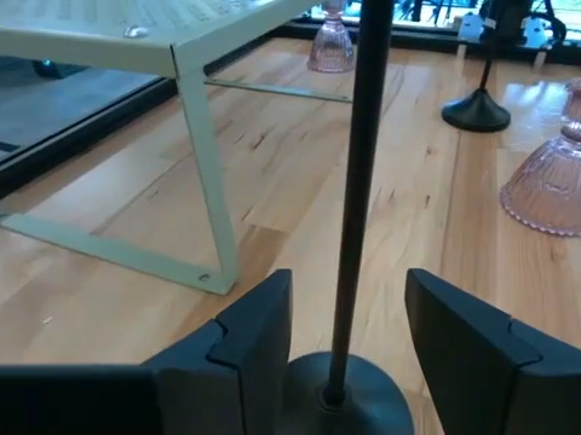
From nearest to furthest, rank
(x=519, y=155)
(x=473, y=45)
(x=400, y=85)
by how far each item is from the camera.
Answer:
(x=519, y=155)
(x=400, y=85)
(x=473, y=45)

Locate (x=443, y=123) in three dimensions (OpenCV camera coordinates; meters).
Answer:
(0.162, -0.099, 0.406)

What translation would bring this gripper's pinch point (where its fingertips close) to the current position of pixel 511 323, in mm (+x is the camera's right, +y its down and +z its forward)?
(24, -1, -39)

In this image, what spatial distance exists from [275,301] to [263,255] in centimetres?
17.4

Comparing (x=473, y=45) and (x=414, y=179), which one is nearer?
(x=414, y=179)

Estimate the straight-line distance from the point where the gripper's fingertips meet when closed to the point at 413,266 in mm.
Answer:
148

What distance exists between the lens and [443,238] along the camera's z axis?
0.861 ft

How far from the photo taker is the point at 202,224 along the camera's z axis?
285mm

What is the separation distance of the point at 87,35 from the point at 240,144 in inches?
8.71

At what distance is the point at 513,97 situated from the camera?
1.503 ft

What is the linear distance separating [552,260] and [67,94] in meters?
3.083

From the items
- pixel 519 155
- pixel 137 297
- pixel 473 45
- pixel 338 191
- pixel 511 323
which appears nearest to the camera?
pixel 511 323

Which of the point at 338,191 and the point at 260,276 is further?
the point at 338,191

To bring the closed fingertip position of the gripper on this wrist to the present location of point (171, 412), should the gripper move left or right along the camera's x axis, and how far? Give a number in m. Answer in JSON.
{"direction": "left", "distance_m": 0.029}

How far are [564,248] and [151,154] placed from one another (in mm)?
341

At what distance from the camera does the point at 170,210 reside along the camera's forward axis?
0.983ft

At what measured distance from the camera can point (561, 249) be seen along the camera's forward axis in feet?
0.816

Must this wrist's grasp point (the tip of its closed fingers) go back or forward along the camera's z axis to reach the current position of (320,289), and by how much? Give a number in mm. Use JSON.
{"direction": "forward", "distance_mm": 123}

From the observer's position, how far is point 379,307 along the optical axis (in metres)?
0.219

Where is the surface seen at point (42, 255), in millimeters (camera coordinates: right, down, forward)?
(-162, 25, 266)

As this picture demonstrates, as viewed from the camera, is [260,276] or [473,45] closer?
[260,276]

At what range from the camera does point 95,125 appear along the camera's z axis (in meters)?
0.387

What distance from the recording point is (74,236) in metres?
0.277

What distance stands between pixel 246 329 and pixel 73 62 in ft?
0.511

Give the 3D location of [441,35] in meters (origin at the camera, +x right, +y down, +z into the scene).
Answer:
(0.236, -0.285, 0.600)

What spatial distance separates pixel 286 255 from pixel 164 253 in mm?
80

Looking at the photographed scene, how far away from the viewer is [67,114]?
244.9 cm
